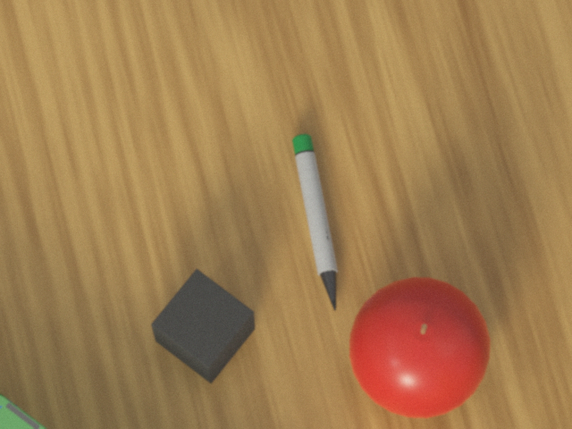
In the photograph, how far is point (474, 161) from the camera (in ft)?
3.670

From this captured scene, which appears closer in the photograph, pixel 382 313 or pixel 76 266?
pixel 382 313

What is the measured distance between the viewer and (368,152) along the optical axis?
3.676 feet

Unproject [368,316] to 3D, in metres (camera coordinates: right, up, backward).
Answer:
(0.040, -0.050, -1.040)

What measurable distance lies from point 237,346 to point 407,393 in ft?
0.322

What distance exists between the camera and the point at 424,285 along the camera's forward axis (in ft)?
3.420

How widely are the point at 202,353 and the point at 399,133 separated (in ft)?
0.543

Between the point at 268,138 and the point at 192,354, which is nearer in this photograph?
the point at 192,354

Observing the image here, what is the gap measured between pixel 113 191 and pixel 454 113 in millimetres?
183

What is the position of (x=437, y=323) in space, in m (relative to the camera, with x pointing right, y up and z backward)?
(0.073, -0.052, -1.028)

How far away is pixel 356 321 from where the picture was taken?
1.051 metres

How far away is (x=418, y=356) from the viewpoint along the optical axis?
3.359 feet

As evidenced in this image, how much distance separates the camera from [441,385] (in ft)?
3.373

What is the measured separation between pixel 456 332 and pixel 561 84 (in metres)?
0.174

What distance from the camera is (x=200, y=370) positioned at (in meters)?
1.071

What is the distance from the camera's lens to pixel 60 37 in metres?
1.140

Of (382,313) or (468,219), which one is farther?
(468,219)

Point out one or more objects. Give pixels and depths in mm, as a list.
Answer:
- pen (315,214): 1100 mm
